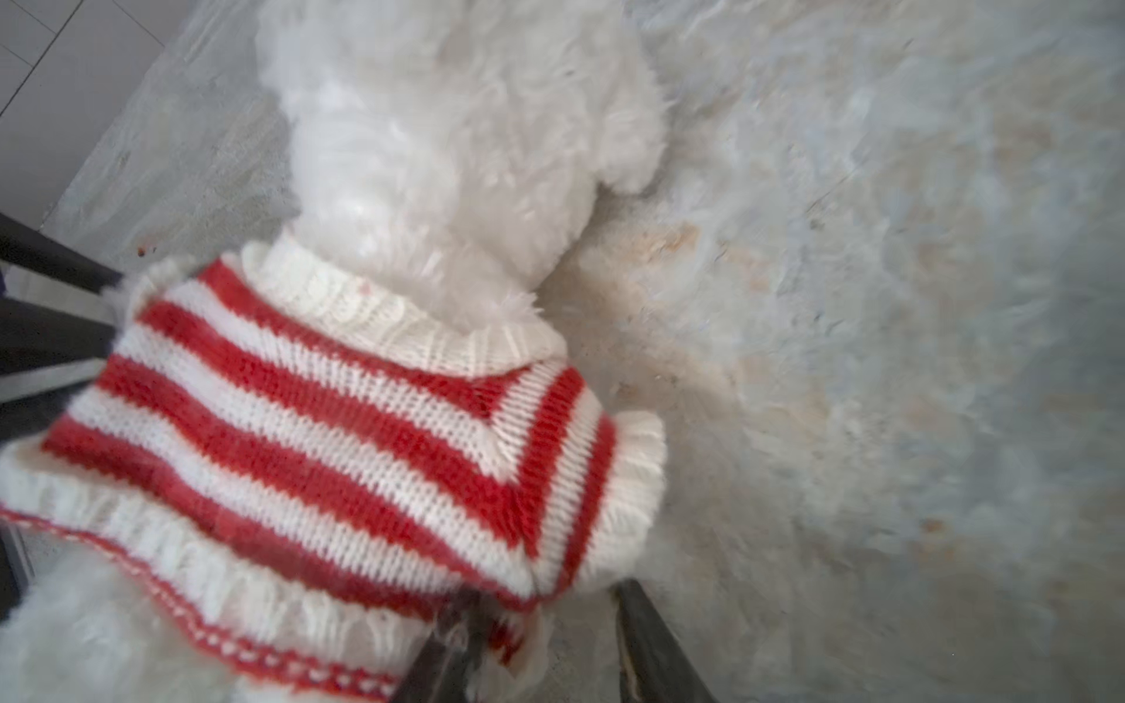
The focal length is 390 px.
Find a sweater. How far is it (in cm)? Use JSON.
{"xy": [318, 460], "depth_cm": 9.0}
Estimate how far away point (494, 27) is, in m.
0.105
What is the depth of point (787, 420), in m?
0.130
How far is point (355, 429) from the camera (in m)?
0.091
